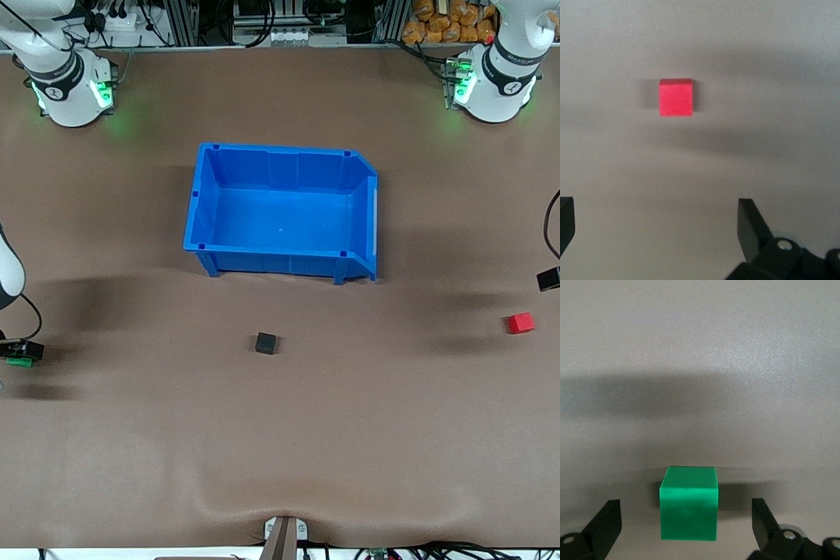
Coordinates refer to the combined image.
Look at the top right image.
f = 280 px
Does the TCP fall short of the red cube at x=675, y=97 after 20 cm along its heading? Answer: No
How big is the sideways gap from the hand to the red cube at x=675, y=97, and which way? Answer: From here, 1.2 cm right.
